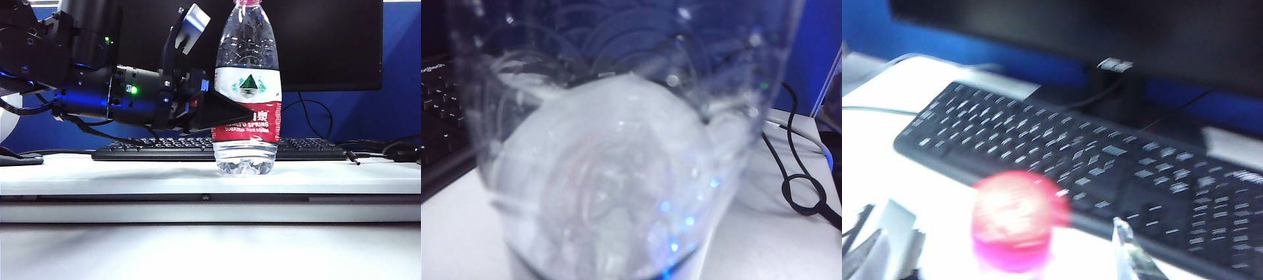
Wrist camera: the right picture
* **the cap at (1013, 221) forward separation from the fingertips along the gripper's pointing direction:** 1 centimeter
